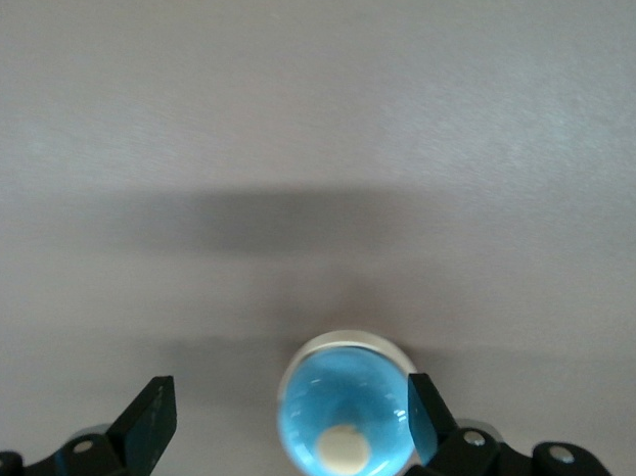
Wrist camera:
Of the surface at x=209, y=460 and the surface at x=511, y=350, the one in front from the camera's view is the surface at x=511, y=350.
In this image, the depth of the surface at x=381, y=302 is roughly 176 millimeters.
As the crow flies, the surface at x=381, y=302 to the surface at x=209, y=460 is 125 millimeters.
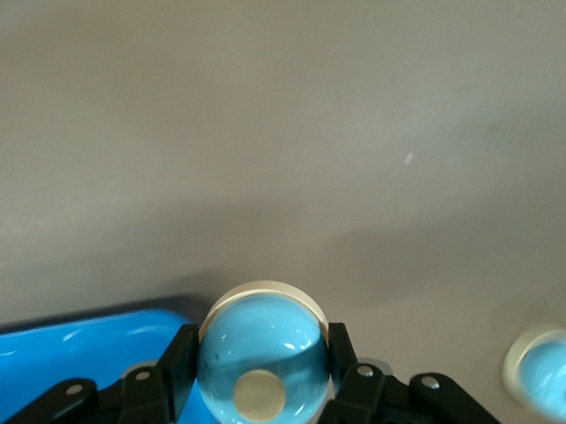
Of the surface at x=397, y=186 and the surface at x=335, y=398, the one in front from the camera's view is the surface at x=335, y=398.
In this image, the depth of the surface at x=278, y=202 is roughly 269 millimeters.
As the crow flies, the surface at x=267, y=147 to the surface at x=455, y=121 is 147 millimeters.
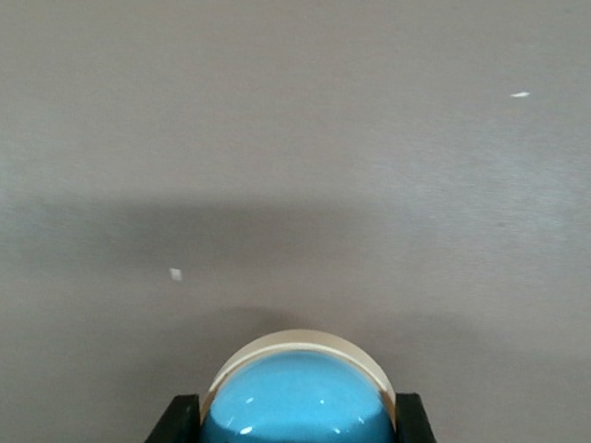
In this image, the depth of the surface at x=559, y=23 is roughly 209 millimeters.
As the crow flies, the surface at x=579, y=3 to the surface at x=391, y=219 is 120 millimeters.
